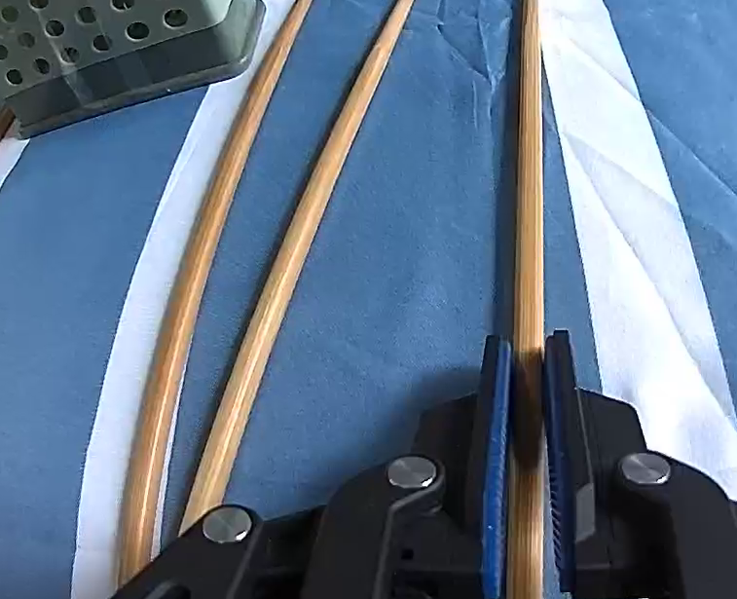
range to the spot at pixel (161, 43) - 21.7 cm.
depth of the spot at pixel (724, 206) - 13.8 cm.
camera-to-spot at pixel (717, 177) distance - 14.4 cm.
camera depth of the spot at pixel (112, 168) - 21.7 cm.
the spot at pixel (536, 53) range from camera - 18.6 cm.
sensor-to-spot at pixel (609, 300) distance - 13.5 cm.
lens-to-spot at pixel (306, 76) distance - 21.5 cm.
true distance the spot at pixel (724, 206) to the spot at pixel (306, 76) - 15.4 cm.
